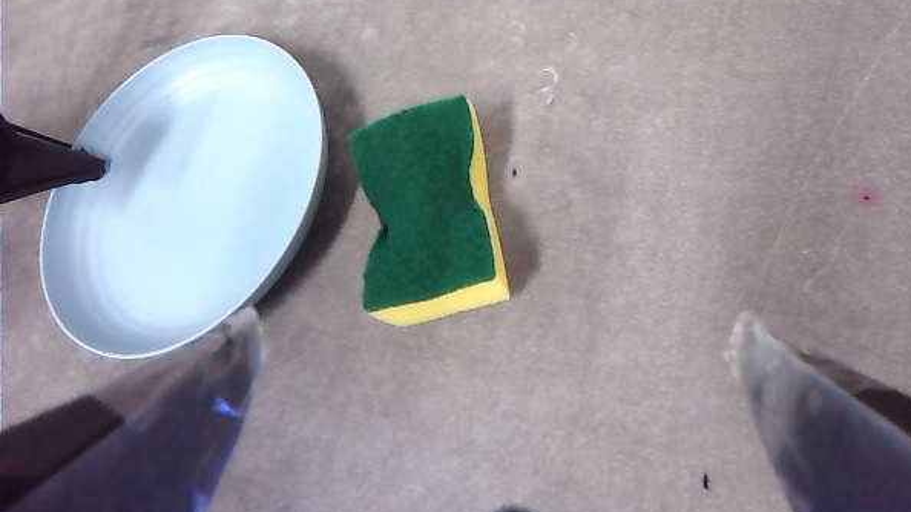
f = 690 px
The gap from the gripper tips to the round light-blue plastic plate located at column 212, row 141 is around 353 millimeters.
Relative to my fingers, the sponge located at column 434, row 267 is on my left.
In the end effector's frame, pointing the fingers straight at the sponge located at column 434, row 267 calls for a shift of 30 millimeters to the left and 69 millimeters down.
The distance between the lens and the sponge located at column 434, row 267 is 312 millimeters.
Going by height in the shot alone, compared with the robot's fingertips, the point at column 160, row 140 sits higher.
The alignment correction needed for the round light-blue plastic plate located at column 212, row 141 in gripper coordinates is 180 millimeters to the left and 50 millimeters down.
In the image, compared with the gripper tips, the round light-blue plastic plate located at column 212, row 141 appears higher.
